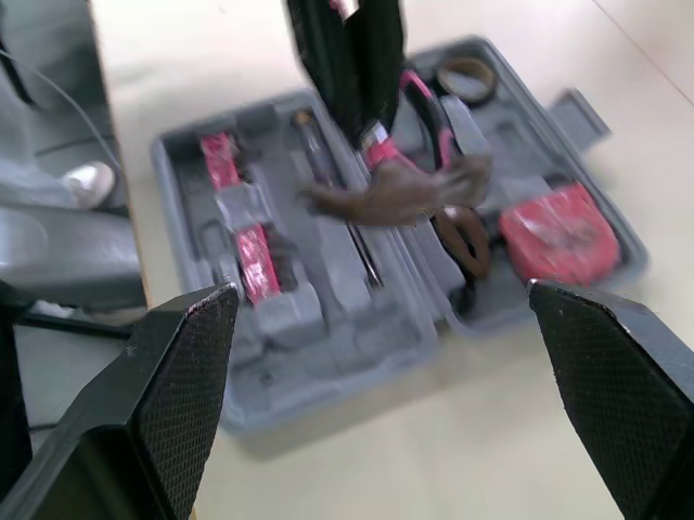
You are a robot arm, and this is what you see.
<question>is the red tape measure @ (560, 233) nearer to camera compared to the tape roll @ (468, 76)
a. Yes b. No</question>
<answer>a.</answer>
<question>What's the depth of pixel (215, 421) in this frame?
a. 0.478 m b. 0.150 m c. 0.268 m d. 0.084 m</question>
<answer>d.</answer>
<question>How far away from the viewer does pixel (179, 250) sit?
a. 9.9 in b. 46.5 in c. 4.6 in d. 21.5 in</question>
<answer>a.</answer>
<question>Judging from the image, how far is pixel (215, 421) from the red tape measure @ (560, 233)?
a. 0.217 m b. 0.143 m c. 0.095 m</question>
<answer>a.</answer>
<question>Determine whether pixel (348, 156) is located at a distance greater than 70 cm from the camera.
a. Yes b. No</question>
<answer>b.</answer>
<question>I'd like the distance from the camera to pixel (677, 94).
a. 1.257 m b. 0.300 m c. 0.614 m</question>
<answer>b.</answer>
